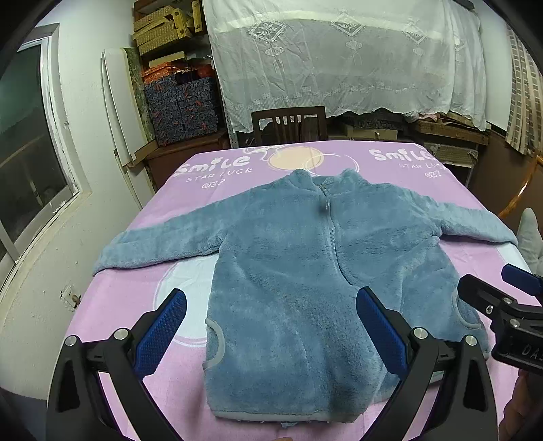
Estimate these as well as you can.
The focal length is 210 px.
How far off is the surface at (408, 127) from whoever took this picture, in mm?
=> 1019 mm
how far is it the surface at (409, 243) to the surface at (340, 238)
Answer in mm.
=> 107 mm
How far from the camera would you say the surface at (438, 209) is, in mm?
=> 322 mm
Find the distance between the surface at (146, 267) and the surface at (225, 250). Answer in mm.
=> 150 mm
How far is the surface at (408, 127) located from the surface at (438, 209), in mm?
=> 1080 mm
What is the depth value of the surface at (164, 233), in mm?
=> 346 mm
